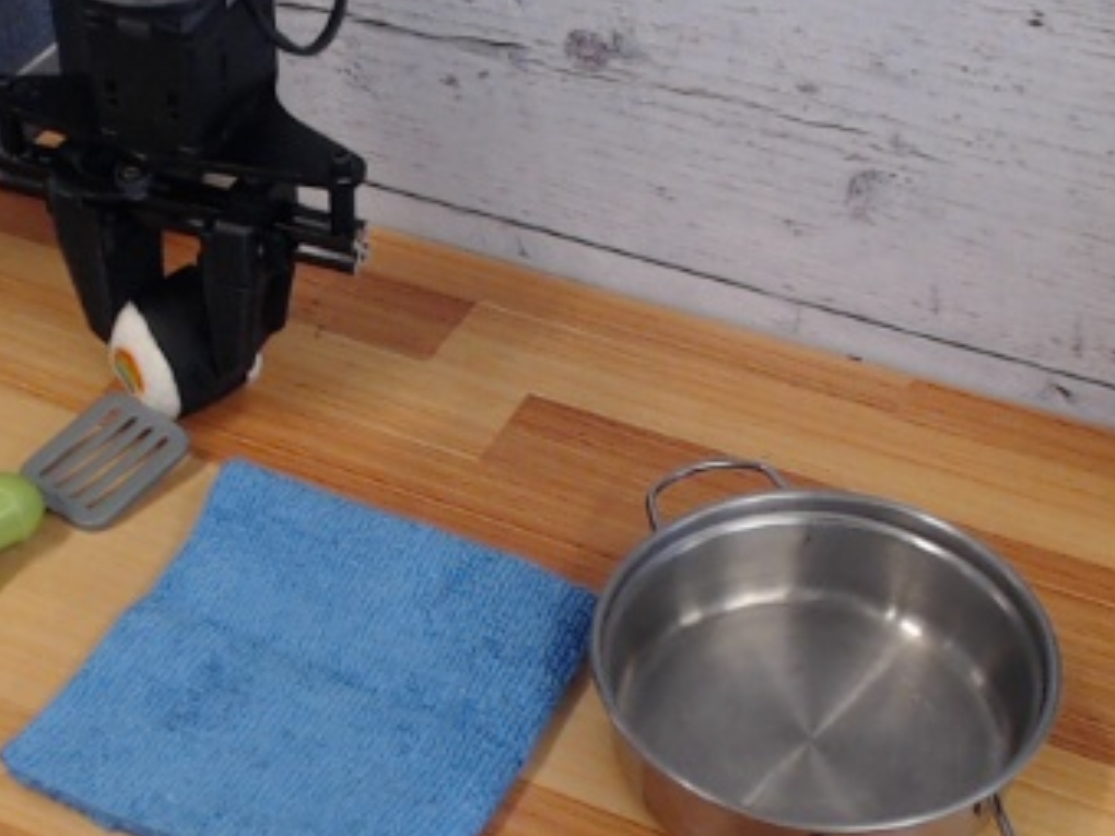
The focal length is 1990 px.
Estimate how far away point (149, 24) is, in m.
0.454
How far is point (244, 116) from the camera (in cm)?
49.0
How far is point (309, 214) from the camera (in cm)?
49.2
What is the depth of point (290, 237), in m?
0.490
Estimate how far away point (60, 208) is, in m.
0.499
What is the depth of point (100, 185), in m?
0.500
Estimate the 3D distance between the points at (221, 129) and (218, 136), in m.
0.002
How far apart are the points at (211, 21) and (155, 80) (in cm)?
1.9
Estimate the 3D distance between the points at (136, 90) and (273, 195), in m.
0.041
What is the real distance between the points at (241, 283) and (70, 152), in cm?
5.5
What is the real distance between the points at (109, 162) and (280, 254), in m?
0.052
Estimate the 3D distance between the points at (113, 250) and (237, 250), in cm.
4.4
